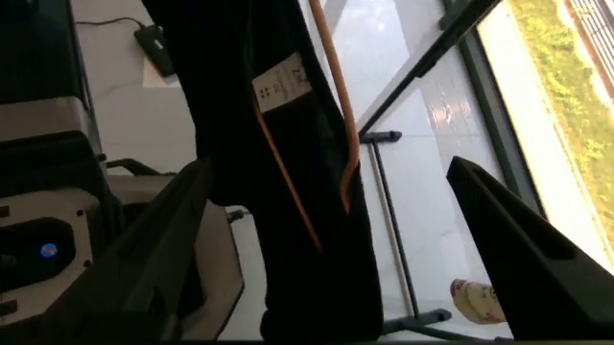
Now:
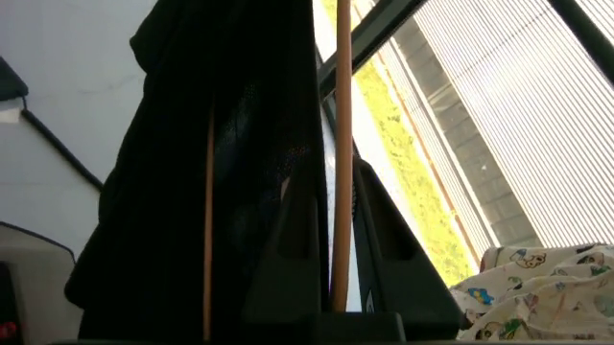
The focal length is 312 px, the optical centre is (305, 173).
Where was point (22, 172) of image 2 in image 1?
[187, 132]
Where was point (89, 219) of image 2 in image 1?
hidden
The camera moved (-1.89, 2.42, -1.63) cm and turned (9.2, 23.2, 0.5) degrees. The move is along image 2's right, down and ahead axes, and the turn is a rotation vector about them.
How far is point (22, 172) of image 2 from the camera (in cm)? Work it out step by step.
In image 1: (187, 132)
Lens distortion: too large to triangulate
Depth ≈ 92.0 cm
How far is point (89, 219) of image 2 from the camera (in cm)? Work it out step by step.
In image 1: hidden, so can't triangulate
Depth ≈ 95.7 cm
